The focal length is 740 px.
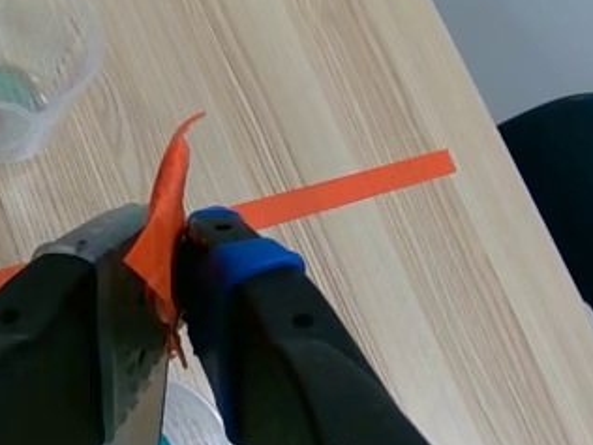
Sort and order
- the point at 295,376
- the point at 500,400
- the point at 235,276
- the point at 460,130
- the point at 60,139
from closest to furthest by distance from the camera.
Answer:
the point at 295,376, the point at 235,276, the point at 60,139, the point at 500,400, the point at 460,130

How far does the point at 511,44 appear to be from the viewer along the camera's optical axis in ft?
3.945

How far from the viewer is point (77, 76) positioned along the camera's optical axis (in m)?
0.386

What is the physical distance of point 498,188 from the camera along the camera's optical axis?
23.71 inches

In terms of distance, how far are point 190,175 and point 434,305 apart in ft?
0.648

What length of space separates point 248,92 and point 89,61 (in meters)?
0.166

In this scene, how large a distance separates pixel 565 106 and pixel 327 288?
28.7cm

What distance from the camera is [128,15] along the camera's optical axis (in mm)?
497

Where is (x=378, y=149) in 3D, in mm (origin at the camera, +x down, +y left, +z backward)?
(-55, -60, -558)

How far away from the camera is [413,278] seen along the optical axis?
531 millimetres

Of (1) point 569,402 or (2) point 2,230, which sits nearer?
(2) point 2,230

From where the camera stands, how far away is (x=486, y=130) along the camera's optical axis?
620 millimetres

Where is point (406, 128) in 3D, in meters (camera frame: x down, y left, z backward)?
(-0.073, -0.085, -0.579)

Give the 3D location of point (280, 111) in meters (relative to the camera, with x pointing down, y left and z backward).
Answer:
(-0.079, 0.012, -0.528)

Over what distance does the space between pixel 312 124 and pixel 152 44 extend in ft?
0.417

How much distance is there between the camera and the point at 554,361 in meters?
0.566

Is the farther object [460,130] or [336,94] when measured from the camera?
[460,130]

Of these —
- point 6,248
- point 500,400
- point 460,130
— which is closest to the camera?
point 6,248

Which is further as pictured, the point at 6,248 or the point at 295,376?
the point at 6,248

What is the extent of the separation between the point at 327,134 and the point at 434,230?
108 mm

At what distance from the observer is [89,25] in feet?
1.248

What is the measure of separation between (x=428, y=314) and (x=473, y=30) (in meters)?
0.794

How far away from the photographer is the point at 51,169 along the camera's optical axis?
433 millimetres
